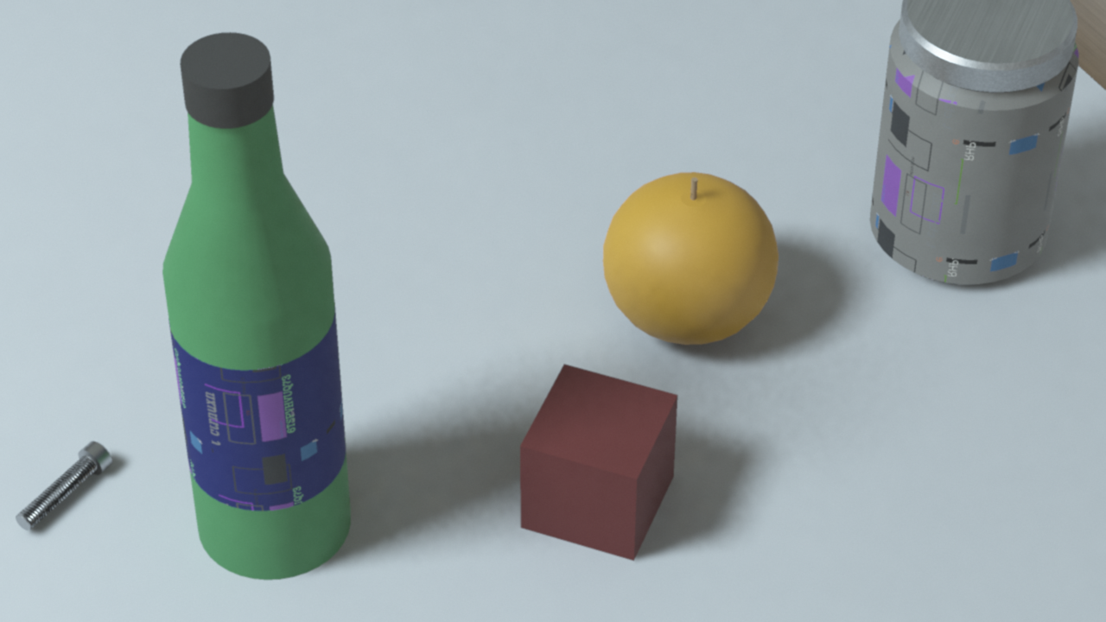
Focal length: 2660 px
Distance of the cube near x=598, y=461 from the lens?
[a] 1.643m
[b] 1.003m
Answer:
[b]
Determine the distance from the bottle near x=253, y=330 to the bolt near x=66, y=484.
[a] 0.101m
[b] 0.158m
Answer:
[b]
Determine the distance from the cube near x=598, y=461 to the spot at x=542, y=395.
[a] 0.048m
[b] 0.095m
Answer:
[b]
Who is nearer to the camera, the bottle near x=253, y=330 or the spot at x=956, y=328?
[a] the bottle near x=253, y=330
[b] the spot at x=956, y=328
Answer:
[a]
Find the distance between the spot at x=388, y=128 and the jar near x=973, y=135.
[a] 1.021m
[b] 0.536m
[c] 0.282m
Answer:
[c]
For this image, determine the depth of the jar near x=973, y=135.
[a] 0.550m
[b] 1.075m
Answer:
[b]
What is the distance between the camera and the bolt near x=66, y=484?
[a] 1.837m
[b] 5.673m
[c] 3.228m
[d] 1.045m
Answer:
[d]
What's the camera depth reading for the spot at x=542, y=395?
[a] 1.093m
[b] 0.533m
[c] 0.260m
[d] 2.240m
Answer:
[a]
